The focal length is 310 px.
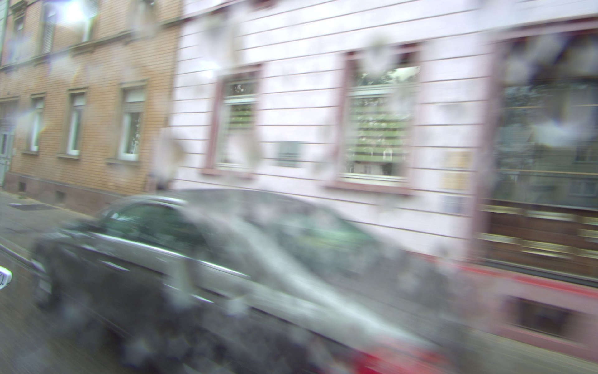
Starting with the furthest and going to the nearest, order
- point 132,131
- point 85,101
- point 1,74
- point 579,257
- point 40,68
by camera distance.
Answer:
point 1,74, point 40,68, point 85,101, point 132,131, point 579,257

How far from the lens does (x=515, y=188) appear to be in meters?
5.82

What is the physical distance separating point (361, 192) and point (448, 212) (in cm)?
118

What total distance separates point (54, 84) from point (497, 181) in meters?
13.0

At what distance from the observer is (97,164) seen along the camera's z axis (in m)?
8.43

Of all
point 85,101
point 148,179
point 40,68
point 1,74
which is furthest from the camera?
point 1,74

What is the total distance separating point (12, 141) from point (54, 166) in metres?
3.76

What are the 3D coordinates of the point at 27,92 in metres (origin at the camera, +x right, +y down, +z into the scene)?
(-10.02, -3.63, 11.28)

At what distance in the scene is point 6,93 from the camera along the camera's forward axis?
12.4m

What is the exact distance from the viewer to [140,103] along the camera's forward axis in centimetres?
788

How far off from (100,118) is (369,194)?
7988mm

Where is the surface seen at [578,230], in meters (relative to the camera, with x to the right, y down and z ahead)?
(3.12, 0.38, 3.44)

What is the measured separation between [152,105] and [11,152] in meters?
8.60

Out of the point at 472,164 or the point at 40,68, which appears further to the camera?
the point at 40,68

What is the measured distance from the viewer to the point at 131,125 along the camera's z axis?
27.4ft

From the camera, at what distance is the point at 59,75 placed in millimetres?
10039

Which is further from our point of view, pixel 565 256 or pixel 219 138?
pixel 219 138

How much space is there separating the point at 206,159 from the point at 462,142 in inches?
181

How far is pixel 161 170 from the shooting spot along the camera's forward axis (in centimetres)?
607

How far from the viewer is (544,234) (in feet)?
11.8

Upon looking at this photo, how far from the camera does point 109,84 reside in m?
8.40

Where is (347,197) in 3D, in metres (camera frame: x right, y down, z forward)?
(0.71, 0.04, 4.65)
